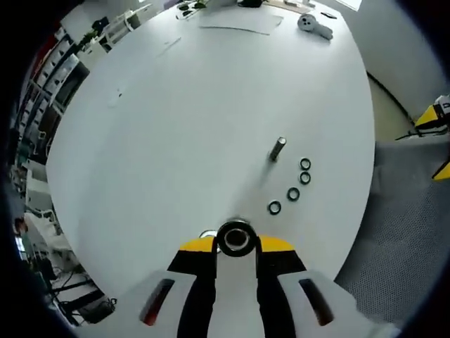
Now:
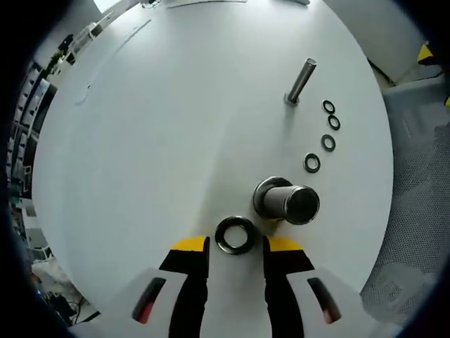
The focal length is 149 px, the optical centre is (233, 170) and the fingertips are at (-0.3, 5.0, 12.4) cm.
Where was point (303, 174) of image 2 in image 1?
[265, 214]
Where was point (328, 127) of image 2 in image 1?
[297, 182]
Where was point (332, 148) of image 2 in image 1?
[296, 199]
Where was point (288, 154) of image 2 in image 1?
[258, 199]
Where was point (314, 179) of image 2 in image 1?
[273, 219]
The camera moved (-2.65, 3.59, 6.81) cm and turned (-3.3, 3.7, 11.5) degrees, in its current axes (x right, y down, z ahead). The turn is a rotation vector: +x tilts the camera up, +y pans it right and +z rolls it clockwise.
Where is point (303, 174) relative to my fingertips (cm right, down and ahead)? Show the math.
In image 1: (265, 214)
Lens distortion: too large to triangulate
Depth by eye ≈ 13.2 cm
Right of the camera ≈ 6.7 cm
Down from the camera ≈ 0.4 cm
Offset = (right, down, depth) - fingertips = (6.7, 0.4, 13.2) - (-0.3, 5.0, 12.4) = (7.0, -4.6, 0.8) cm
If I closed now, would that point be between the fingertips? no
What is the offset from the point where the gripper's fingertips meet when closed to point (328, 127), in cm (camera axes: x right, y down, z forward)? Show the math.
In image 1: (297, 182)
Lens distortion: too large to triangulate
Depth by eye ≈ 13.9 cm
Right of the camera ≈ 10.7 cm
Down from the camera ≈ -4.8 cm
Offset = (right, down, depth) - fingertips = (10.7, -4.8, 13.9) - (-0.3, 5.0, 12.4) = (11.0, -9.8, 1.5) cm
If I closed now, would that point be between the fingertips? no
